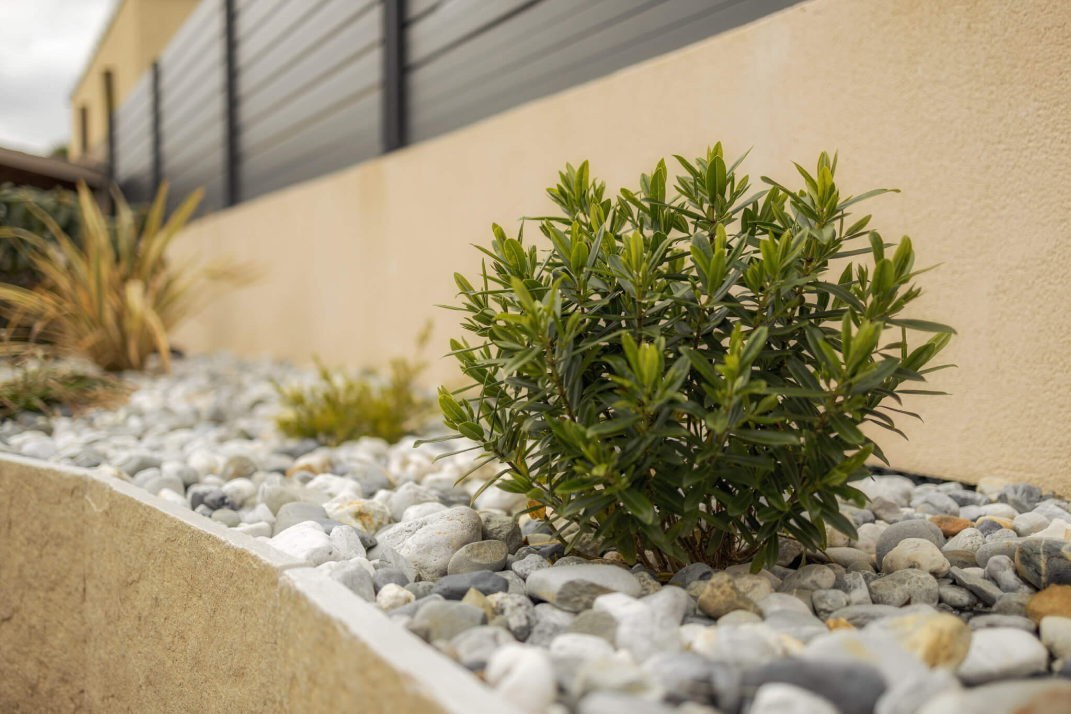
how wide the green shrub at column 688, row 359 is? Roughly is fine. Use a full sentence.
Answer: The green shrub at column 688, row 359 has a width of 18 inches.
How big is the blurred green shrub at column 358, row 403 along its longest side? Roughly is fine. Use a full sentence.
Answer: The overall length of the blurred green shrub at column 358, row 403 works out to 12 inches.
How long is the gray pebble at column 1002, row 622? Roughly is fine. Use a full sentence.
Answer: The real-world length of the gray pebble at column 1002, row 622 comes to approximately 2 inches.
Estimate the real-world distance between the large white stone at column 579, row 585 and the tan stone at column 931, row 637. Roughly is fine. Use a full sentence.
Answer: Going straight from the large white stone at column 579, row 585 to the tan stone at column 931, row 637 covers 11 inches.
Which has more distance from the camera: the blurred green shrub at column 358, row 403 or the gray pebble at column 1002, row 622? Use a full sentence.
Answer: Checking the gray pebble at column 1002, row 622 against the blurred green shrub at column 358, row 403, the farther from the camera turns out to be the blurred green shrub.
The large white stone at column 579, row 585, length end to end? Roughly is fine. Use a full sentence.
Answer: The length of the large white stone at column 579, row 585 is about 4 inches.
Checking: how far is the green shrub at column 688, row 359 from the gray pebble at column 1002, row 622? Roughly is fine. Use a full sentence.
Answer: From the green shrub at column 688, row 359 to the gray pebble at column 1002, row 622 it is 14 inches.
